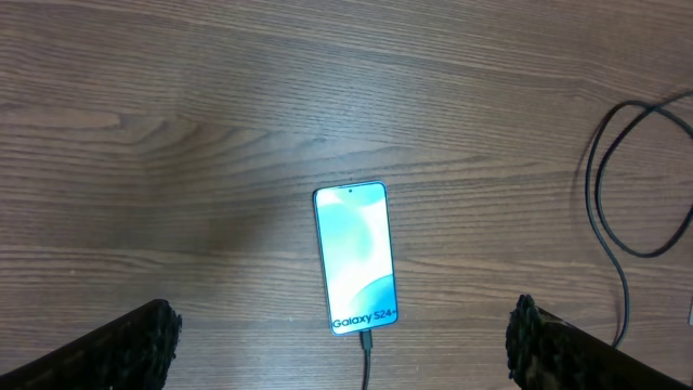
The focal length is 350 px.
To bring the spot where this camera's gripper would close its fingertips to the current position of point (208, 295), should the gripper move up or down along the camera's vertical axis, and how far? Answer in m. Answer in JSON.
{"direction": "down", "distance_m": 0.066}

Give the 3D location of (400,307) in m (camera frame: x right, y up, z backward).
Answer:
(0.060, -0.126, -0.397)

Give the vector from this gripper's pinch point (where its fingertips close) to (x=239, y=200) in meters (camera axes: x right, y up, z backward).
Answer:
(-0.104, 0.029, -0.251)

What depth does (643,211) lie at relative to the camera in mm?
457

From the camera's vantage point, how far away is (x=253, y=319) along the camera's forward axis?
0.364 meters

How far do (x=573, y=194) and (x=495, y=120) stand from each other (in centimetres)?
14.3

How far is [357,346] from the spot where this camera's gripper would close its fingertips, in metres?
0.326

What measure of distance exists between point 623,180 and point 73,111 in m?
0.612

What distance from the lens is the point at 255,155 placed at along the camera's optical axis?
1.127 feet

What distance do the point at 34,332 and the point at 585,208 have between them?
23.95 inches

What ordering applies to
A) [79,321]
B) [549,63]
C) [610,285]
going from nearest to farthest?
[79,321], [549,63], [610,285]

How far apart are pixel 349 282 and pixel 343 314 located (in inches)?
1.42

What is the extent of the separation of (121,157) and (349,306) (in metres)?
0.264

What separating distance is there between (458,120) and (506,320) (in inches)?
9.88

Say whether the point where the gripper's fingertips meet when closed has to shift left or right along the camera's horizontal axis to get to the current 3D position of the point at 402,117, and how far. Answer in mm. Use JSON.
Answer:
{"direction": "right", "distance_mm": 60}

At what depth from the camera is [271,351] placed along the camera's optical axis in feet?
1.221

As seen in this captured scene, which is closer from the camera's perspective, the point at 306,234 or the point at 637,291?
the point at 306,234

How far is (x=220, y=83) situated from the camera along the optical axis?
329 millimetres

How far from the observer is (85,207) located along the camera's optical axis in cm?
31.9

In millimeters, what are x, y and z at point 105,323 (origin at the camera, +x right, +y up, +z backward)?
(-231, -122, -334)

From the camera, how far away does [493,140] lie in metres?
0.397

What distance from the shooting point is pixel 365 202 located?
36.3cm

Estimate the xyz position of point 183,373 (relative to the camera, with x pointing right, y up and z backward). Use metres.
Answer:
(-0.166, -0.181, -0.355)

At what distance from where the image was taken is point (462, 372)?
427 millimetres

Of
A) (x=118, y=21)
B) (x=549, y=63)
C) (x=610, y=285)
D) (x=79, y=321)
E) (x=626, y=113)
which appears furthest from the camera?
(x=610, y=285)

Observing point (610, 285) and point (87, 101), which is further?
point (610, 285)

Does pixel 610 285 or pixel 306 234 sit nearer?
pixel 306 234
